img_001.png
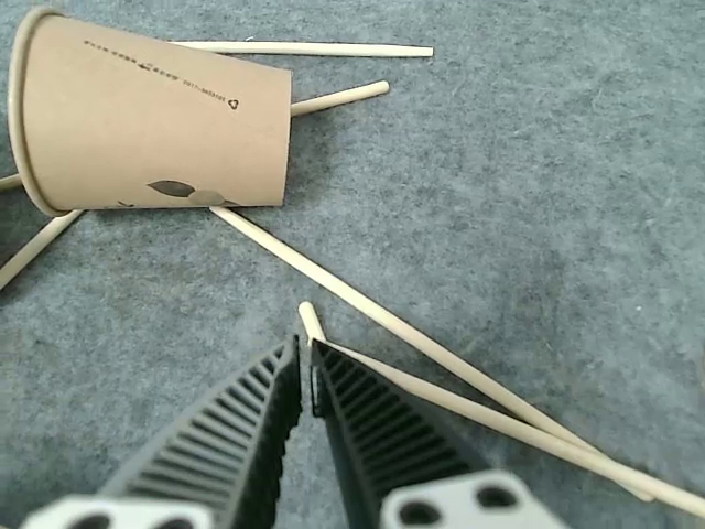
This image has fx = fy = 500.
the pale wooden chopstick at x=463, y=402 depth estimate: 14.9 cm
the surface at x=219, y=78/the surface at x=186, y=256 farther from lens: The surface at x=186, y=256
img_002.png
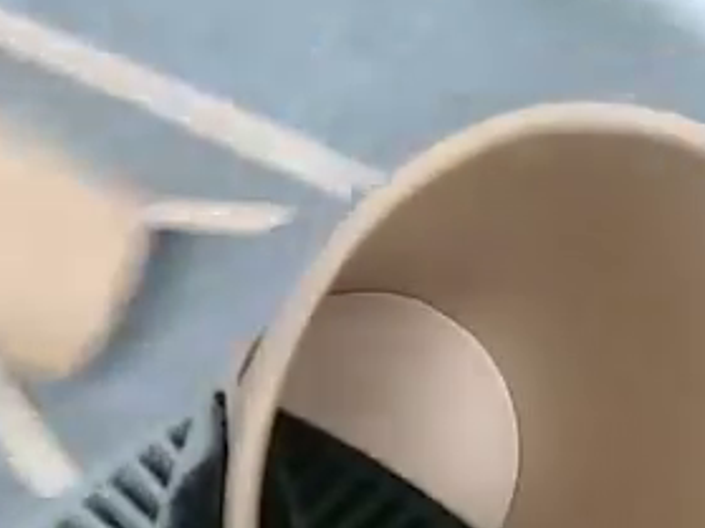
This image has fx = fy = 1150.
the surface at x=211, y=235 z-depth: 31.5 cm
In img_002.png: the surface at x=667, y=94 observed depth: 39.2 cm
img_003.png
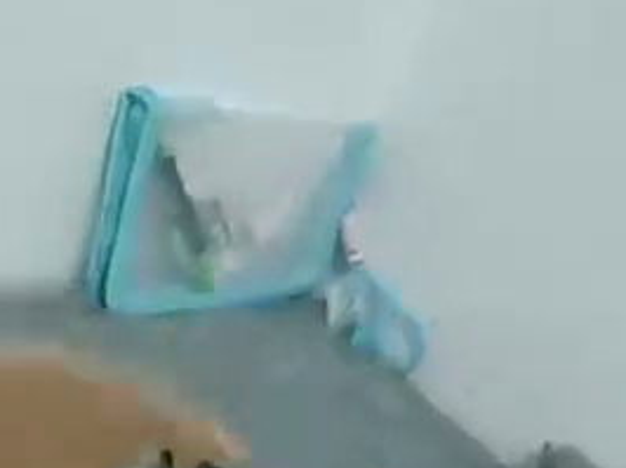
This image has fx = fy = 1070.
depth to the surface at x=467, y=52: 68.4 cm
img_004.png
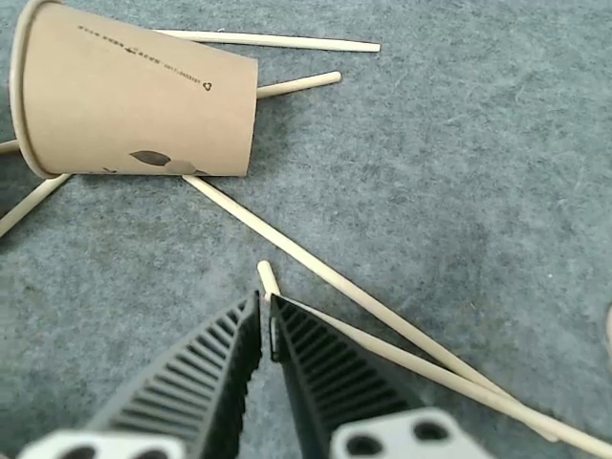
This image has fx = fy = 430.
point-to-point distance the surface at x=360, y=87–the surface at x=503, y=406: 13.4 cm
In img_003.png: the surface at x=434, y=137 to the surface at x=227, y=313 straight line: 17.7 cm
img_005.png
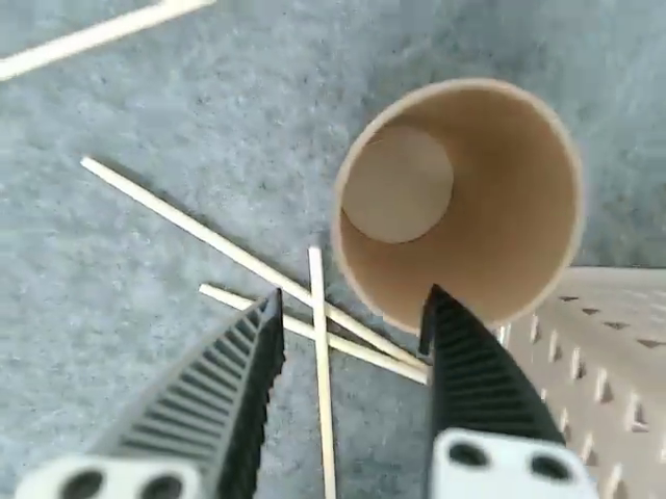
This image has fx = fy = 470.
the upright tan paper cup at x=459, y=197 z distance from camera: 19.4 cm
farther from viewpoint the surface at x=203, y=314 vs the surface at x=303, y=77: The surface at x=203, y=314
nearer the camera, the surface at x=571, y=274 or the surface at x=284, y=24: The surface at x=284, y=24
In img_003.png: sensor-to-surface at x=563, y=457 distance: 61.3 cm
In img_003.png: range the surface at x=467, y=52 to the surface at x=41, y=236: 28.8 cm
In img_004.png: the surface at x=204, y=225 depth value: 16.4 cm
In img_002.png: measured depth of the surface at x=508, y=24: 37.0 cm
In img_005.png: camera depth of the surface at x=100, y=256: 20.6 cm
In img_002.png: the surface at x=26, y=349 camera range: 27.9 cm
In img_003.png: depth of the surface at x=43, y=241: 59.9 cm
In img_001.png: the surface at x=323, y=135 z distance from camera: 18.3 cm
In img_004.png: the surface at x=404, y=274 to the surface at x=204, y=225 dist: 7.7 cm
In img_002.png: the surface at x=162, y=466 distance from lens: 11.9 cm
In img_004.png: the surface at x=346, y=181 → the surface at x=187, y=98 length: 6.9 cm
